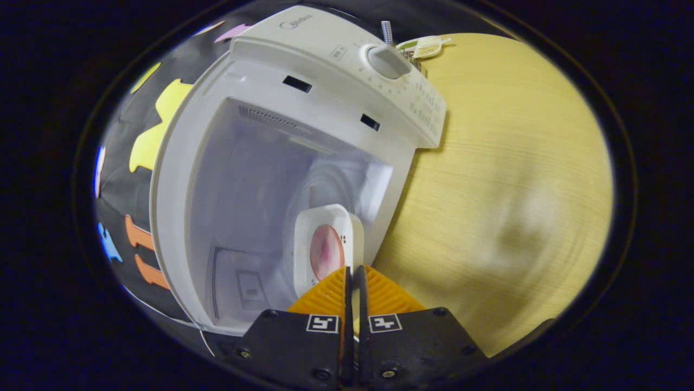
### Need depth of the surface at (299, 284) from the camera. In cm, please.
19.5

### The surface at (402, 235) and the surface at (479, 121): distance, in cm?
19.0

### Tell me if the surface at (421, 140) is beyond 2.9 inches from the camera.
yes

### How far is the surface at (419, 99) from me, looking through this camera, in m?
0.137

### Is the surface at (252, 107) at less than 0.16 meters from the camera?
yes

